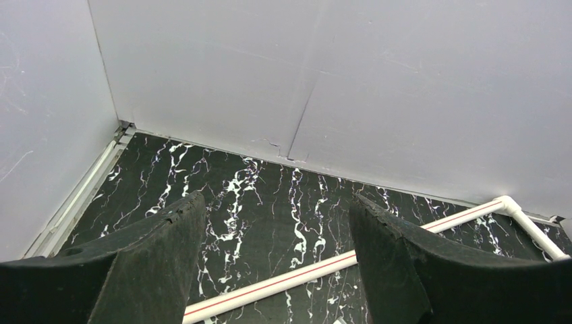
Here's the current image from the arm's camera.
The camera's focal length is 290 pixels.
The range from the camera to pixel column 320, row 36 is 493 millimetres.
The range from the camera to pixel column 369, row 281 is 117 millimetres.
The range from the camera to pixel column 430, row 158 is 664 millimetres.
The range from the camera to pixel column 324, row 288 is 513 millimetres.
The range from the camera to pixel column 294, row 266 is 527 millimetres.
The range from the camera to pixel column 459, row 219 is 675 millimetres.
